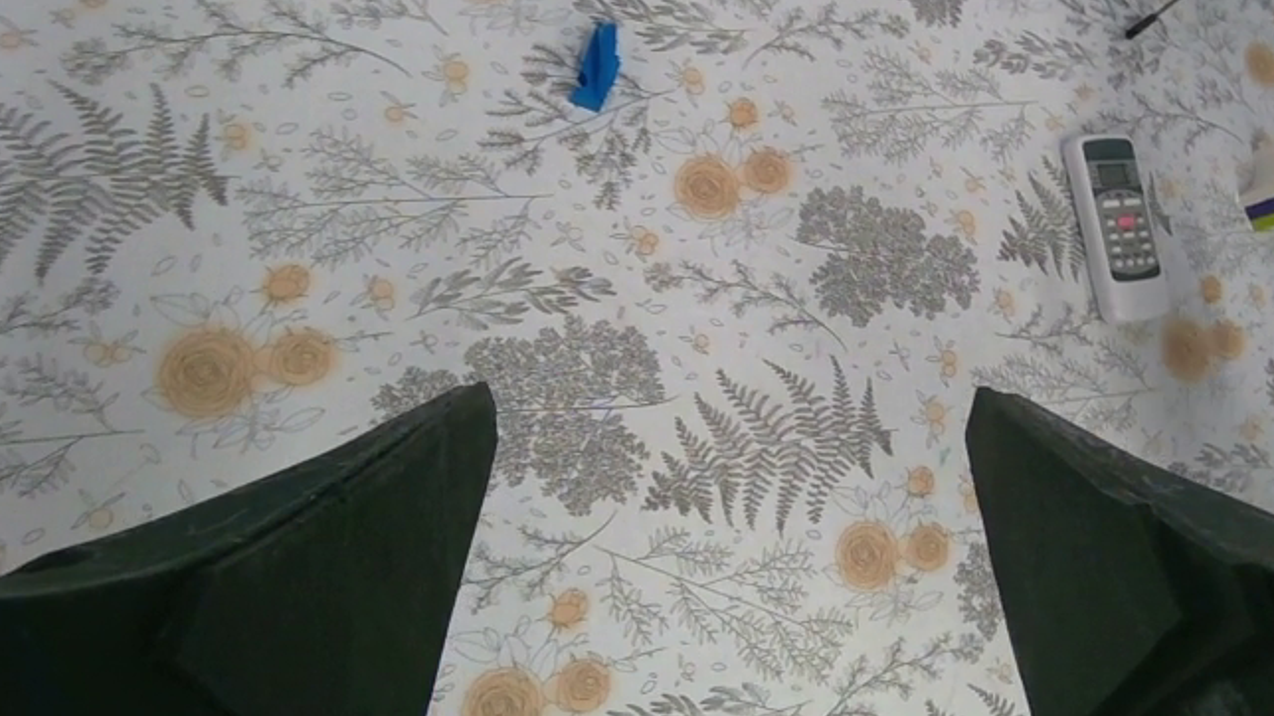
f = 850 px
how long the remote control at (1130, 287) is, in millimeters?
I make the remote control at (1130, 287) about 133 millimeters.
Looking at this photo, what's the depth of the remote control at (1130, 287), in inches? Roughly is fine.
Maybe 23 inches.
